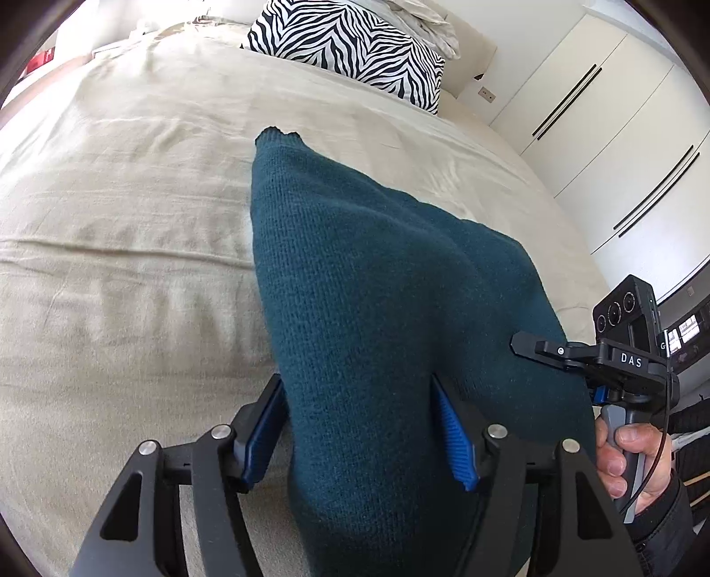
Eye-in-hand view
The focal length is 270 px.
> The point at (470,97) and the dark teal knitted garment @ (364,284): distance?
About 97.4 in.
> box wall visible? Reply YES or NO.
NO
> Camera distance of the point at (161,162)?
Depth: 4.9 in.
